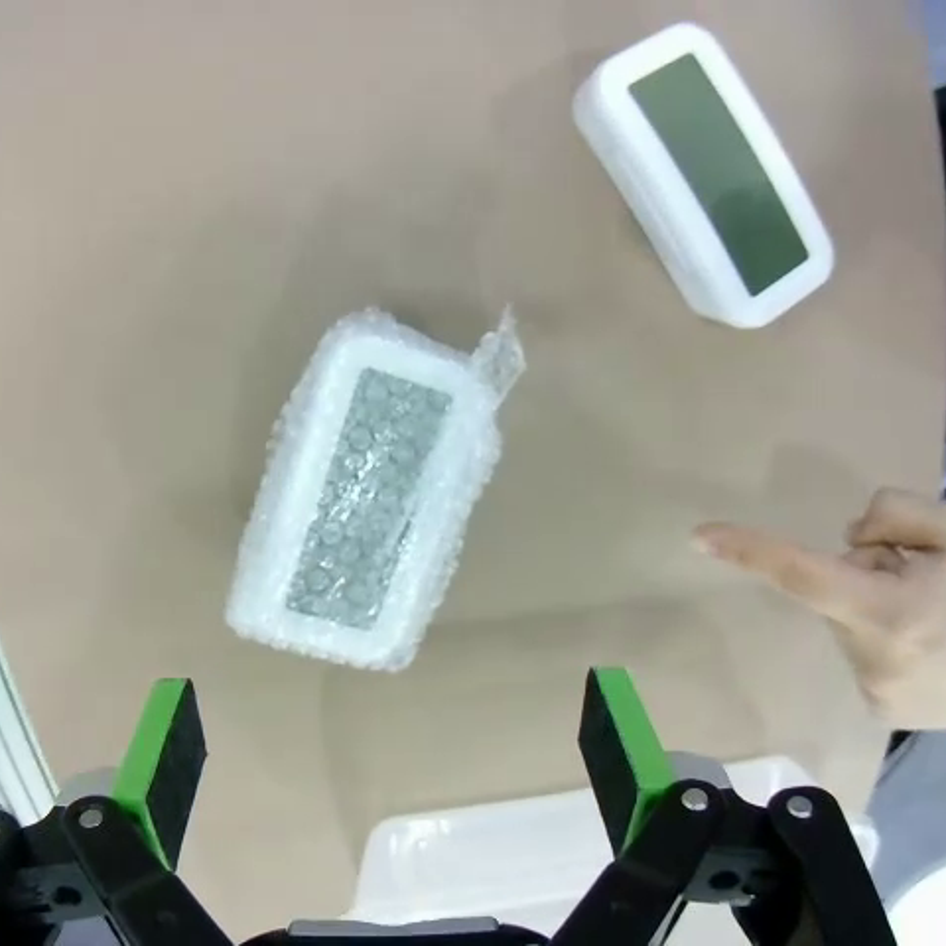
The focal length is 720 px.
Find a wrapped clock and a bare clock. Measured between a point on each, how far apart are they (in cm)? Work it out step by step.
Wrapped clock: pixel (365, 495), depth ~ 29.9 cm
Bare clock: pixel (706, 172), depth ~ 26.9 cm
Gap in the image plane ~ 20.3 cm
Depth gap = 29.9 - 26.9 = 3.0 cm
Distance = sqrt(gap in the image plane**2 + depth gap**2) = sqrt(20.3**2 + 3.0**2) = 20.5 cm
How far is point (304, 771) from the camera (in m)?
0.42
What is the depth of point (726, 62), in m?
0.25
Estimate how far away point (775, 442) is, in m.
0.35
